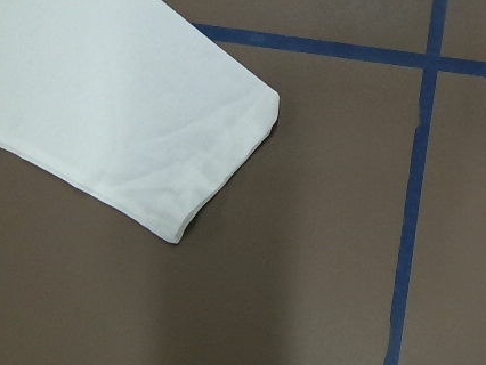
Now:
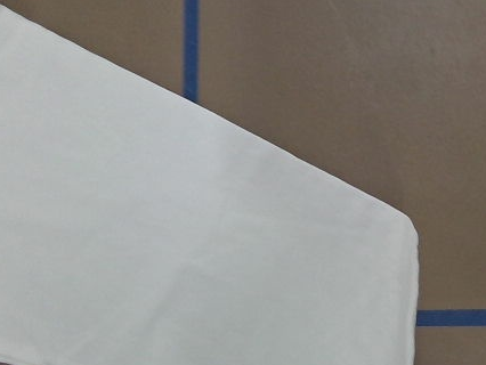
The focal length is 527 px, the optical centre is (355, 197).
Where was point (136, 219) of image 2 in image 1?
out of view
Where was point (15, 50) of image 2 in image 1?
out of view
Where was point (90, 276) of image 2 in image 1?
out of view
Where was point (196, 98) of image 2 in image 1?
out of view
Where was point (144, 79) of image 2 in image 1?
out of view
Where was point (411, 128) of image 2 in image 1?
out of view
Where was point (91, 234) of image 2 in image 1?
out of view
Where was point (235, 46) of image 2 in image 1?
out of view
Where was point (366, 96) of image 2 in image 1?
out of view
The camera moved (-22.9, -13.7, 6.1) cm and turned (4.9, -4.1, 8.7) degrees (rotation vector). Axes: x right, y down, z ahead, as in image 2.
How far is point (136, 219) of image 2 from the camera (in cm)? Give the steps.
In image 1: out of view, so can't triangulate
Depth ~ 33.6 cm
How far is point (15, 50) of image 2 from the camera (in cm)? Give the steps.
In image 1: out of view, so can't triangulate
Depth ~ 35.1 cm
